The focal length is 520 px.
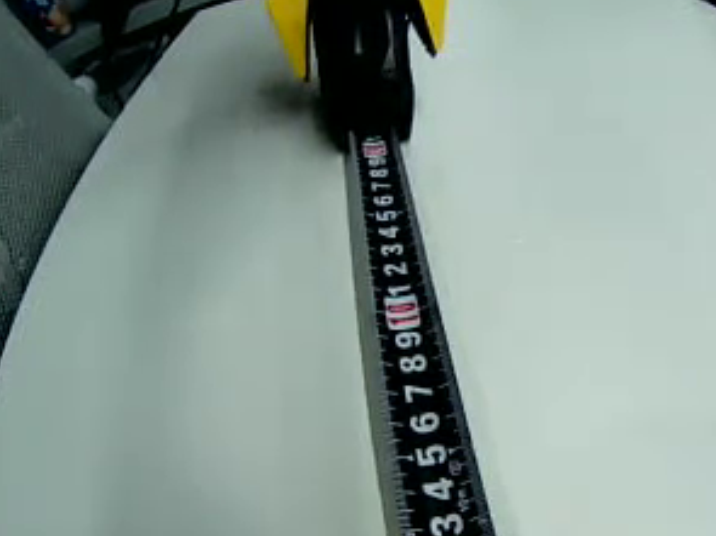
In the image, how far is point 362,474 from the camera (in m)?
0.14

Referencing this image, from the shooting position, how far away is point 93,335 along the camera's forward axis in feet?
0.66

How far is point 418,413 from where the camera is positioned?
0.468 feet

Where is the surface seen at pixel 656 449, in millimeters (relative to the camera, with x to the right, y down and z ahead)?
(88, 53, 127)

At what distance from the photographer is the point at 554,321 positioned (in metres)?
0.17

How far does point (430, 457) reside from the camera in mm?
133

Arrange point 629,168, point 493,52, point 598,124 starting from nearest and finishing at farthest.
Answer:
point 629,168
point 598,124
point 493,52

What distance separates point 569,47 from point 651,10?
0.16m

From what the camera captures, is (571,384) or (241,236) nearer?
(571,384)

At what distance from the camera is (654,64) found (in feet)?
0.98

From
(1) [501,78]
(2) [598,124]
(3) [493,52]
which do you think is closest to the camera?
(2) [598,124]

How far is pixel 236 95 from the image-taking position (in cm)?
33.4

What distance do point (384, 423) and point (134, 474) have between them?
0.09 meters

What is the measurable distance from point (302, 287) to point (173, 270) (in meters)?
0.07

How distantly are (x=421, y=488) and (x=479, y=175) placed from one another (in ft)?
0.48

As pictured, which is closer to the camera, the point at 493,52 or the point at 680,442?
the point at 680,442

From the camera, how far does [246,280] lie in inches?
8.10

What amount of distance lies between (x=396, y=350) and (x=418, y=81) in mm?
205

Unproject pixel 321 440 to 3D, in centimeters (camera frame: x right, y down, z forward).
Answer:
(-1.2, 5.2, 15.1)

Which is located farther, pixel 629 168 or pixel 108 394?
pixel 629 168

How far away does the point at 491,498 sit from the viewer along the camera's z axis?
129 mm

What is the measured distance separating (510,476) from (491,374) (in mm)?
35

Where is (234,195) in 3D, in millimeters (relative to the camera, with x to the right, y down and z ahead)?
(-61, -37, 249)
